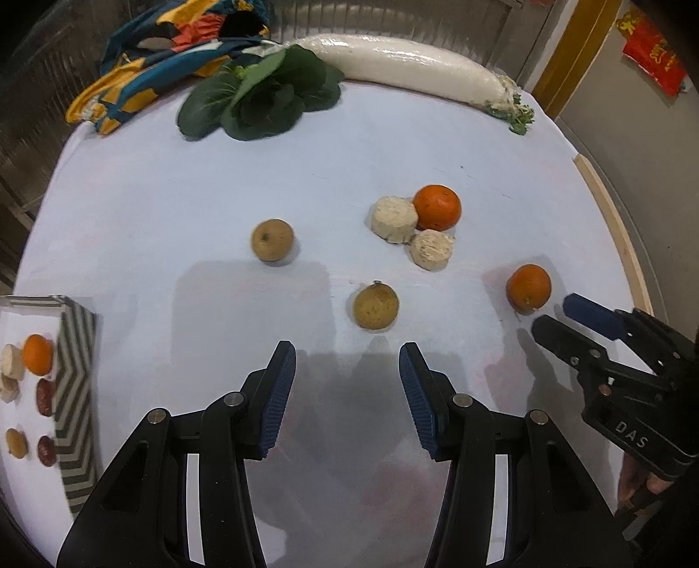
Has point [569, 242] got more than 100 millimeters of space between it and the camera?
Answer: Yes
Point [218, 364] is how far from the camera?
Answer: Roughly 131 millimeters
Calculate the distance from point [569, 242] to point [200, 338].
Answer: Roughly 330 millimeters
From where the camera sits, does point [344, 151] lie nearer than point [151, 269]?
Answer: No
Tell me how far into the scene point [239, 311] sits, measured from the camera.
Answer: Roughly 144 millimeters
